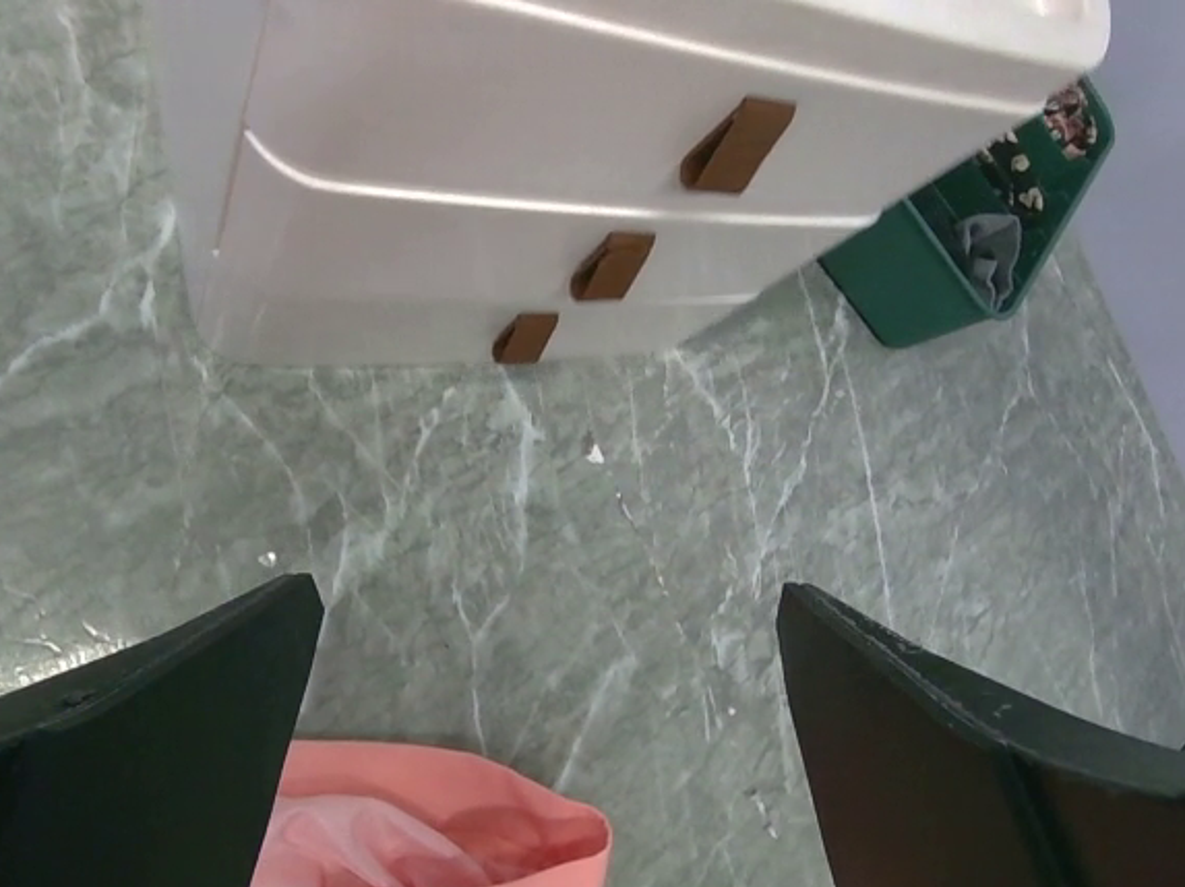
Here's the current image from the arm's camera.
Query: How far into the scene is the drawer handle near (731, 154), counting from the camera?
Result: 0.248 metres, roughly.
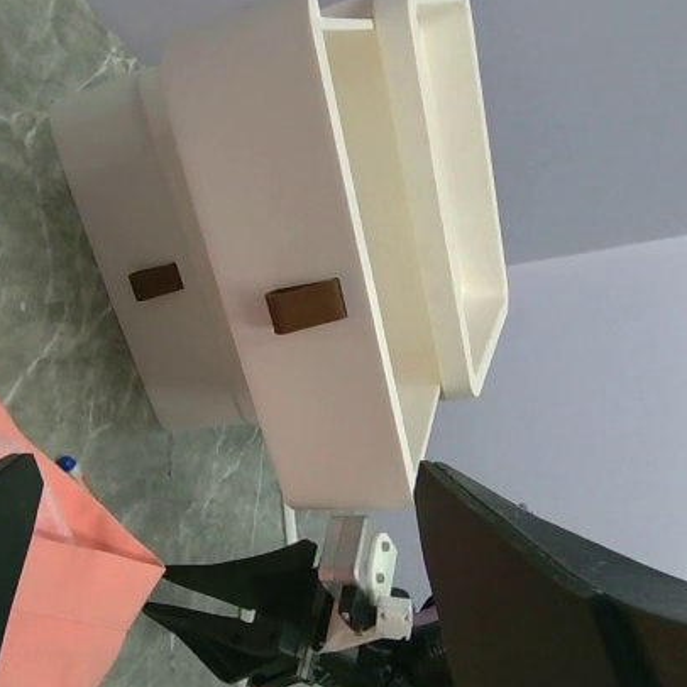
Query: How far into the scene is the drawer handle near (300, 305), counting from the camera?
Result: 0.318 metres, roughly.
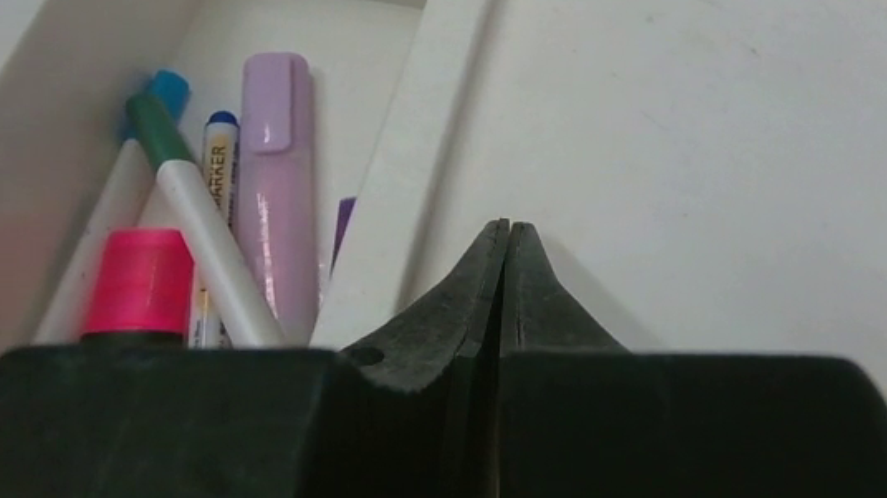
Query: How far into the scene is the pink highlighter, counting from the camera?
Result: 0.228 metres, roughly.
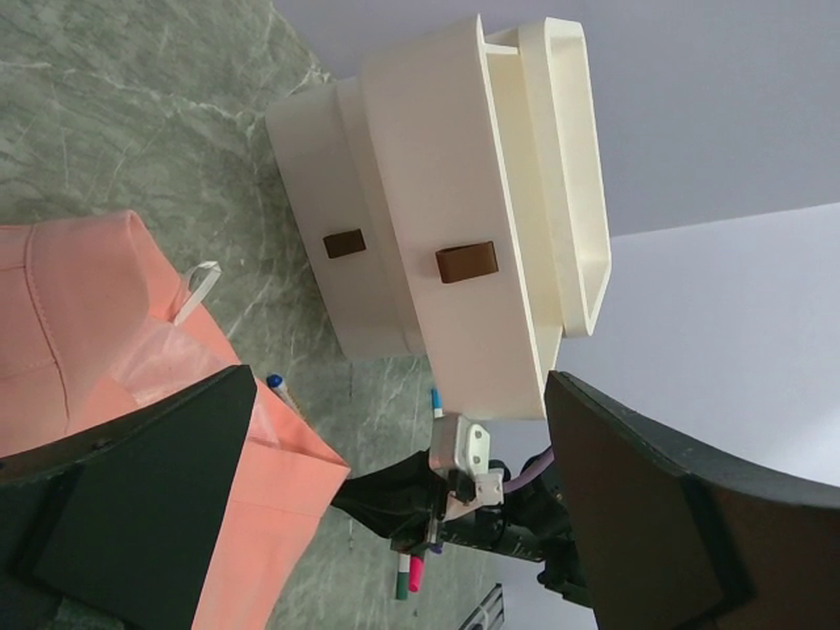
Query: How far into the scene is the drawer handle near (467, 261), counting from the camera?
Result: 0.321 metres, roughly.
